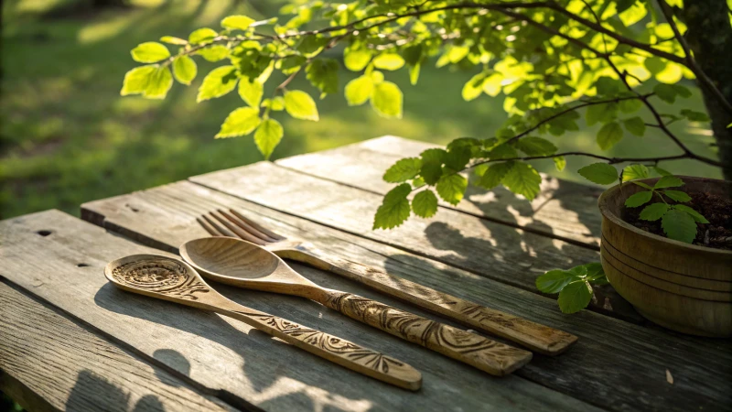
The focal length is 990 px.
Check if the wooden fork is closer to camera than the surface at [611, 97]. Yes or no?
Yes.
Given 1 meter, is the wooden spoon @ [353, 306] nearer the camera than that? Yes or no?
Yes.
Can you measure the wooden fork @ [392, 286] to the surface at [711, 330] (m)? No need to be exact. Reply in plain English.
The estimated distance from the surface at [711, 330] to the wooden fork @ [392, 286] is 0.21 meters.
Tell me the distance from the viewpoint to the surface at [223, 334]. Answer in m. No need to be exact. Reply in plain English.
From where the picture was taken, the surface at [223, 334] is about 0.62 meters away.
What's the distance to the surface at [437, 348] from the camera position (m)? No need to be exact. Reply in plain English.
The distance between the lens and the surface at [437, 348] is 0.60 meters.
What is the distance between the camera and the surface at [711, 330] (m)? No need to be exact. Reply in plain English.
Measured from the camera, the surface at [711, 330] is 0.62 meters away.
